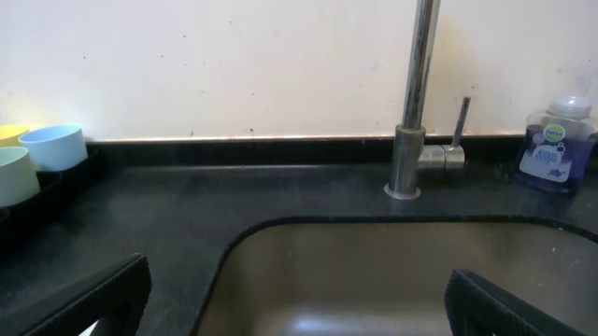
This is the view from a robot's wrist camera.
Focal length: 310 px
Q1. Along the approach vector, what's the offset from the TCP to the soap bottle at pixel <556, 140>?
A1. 11.5 in

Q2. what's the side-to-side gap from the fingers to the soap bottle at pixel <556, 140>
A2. 12.6 in right

